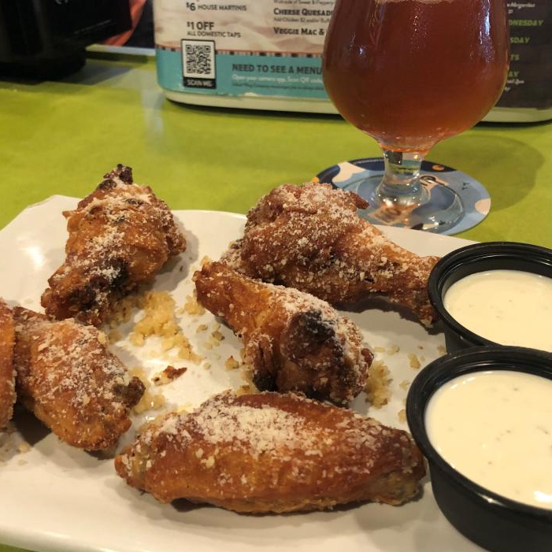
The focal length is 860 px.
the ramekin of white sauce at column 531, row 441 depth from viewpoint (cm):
24.7
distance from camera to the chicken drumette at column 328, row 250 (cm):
32.4
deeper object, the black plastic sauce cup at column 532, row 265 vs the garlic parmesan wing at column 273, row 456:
black plastic sauce cup
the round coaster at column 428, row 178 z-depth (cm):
43.6
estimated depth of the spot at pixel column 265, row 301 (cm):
30.0
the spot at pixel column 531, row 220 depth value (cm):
40.1
